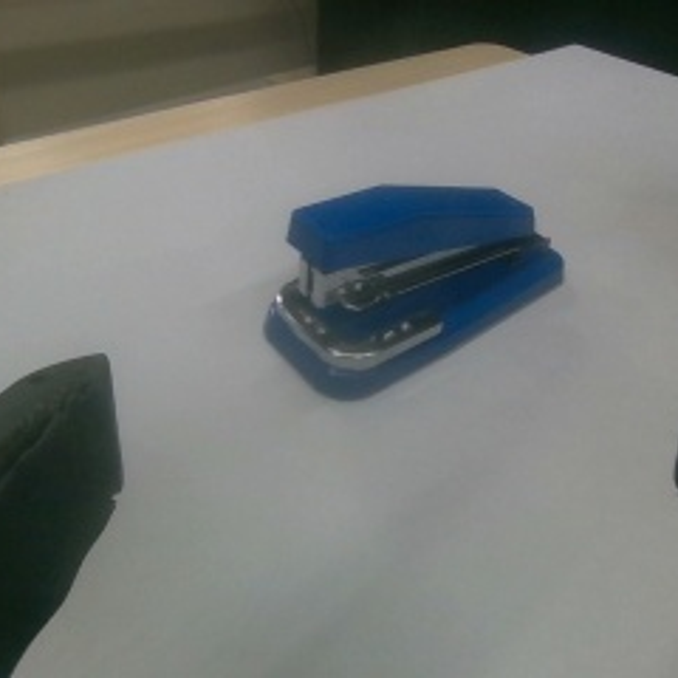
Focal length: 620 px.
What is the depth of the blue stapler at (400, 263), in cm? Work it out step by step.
Real span ≈ 11.7 cm
Edge pixels: (269, 340), (513, 198)
Apparent span = √((513 − 269)² + (340 − 198)²) = 282 px
Depth = focal length × real span ÷ apparent span = 620 × 11.7 ÷ 282 = 25.7 cm
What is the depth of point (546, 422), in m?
0.214
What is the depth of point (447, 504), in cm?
18.8
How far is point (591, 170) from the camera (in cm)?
36.5
